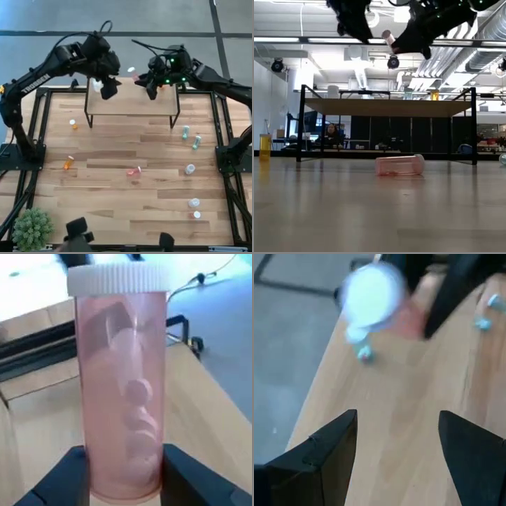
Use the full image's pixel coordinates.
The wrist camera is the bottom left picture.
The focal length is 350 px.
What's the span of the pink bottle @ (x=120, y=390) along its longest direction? 6.4 cm
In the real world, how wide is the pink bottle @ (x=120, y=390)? 2.3 cm
